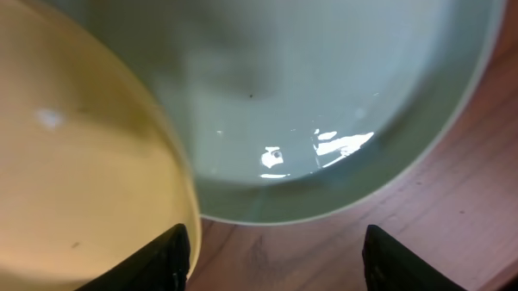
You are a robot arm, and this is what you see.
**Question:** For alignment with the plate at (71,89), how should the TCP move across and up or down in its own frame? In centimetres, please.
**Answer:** left 9 cm / up 4 cm

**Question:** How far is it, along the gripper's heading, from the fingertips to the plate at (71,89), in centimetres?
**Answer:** 6 cm

